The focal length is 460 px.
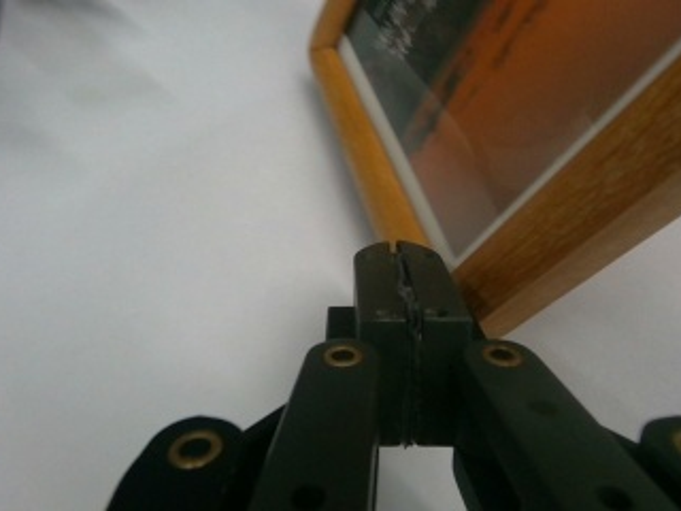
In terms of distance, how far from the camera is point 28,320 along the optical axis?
12.9 cm

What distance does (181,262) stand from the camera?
0.137 m

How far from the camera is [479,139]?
0.103 metres

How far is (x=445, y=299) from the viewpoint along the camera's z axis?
75mm

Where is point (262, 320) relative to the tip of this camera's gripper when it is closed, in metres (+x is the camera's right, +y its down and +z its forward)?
(-0.033, 0.011, 0.015)

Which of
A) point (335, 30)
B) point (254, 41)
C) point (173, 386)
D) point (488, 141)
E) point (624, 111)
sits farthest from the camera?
point (254, 41)

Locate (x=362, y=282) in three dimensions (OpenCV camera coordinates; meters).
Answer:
(0.004, 0.005, 0.084)

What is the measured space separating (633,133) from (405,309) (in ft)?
0.144

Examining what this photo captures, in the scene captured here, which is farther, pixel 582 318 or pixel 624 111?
pixel 582 318

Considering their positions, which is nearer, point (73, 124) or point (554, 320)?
point (554, 320)

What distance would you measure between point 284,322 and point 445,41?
0.083 metres

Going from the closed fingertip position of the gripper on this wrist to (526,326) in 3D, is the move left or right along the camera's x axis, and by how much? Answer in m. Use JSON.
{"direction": "right", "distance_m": 0.038}

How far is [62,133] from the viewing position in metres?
0.163

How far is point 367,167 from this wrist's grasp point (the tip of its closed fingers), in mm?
37

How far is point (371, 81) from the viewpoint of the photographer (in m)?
0.142

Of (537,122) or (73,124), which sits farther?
(73,124)

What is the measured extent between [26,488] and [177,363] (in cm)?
4.1

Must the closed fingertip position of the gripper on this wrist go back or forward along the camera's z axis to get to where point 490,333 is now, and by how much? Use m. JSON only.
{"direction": "back", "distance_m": 0.020}

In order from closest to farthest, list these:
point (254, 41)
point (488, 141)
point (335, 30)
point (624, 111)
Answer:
point (624, 111)
point (488, 141)
point (335, 30)
point (254, 41)

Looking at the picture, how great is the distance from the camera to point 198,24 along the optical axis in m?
0.195

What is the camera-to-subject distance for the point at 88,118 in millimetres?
167

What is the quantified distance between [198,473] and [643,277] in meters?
0.130

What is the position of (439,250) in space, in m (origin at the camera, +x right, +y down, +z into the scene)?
(0.021, -0.001, 0.097)

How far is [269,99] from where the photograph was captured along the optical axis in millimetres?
172

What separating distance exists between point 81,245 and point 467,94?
0.117 meters

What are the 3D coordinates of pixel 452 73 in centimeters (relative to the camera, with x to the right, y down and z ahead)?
(2.7, -4.4, 11.1)
